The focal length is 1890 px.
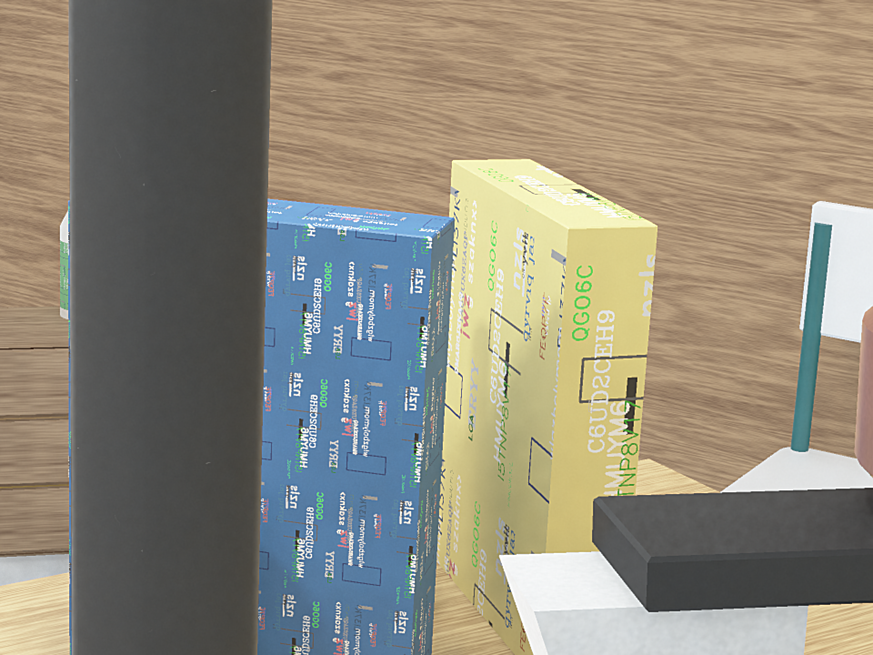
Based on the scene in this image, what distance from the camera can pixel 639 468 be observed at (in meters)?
1.51

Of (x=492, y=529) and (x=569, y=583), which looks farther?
(x=492, y=529)

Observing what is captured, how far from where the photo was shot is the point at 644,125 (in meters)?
3.21

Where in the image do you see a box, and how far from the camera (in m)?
(537, 372), 1.110 m

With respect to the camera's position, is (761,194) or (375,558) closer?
(375,558)

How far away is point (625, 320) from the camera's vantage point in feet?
3.56

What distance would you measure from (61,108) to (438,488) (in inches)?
117.07

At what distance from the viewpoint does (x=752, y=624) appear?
19.9 centimetres

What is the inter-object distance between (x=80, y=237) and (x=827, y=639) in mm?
750

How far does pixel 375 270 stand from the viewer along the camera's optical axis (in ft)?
3.24

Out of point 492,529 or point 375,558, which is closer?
point 375,558

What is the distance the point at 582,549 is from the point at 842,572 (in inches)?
36.56

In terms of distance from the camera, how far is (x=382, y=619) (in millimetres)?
1039

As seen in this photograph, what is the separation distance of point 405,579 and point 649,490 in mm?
469

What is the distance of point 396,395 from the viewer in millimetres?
1003

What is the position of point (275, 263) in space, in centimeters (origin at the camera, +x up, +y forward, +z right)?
(3.4, 100.1, -8.5)

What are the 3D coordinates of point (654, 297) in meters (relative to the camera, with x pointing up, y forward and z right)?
(0.053, 3.271, 0.378)

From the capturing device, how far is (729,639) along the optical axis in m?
0.20
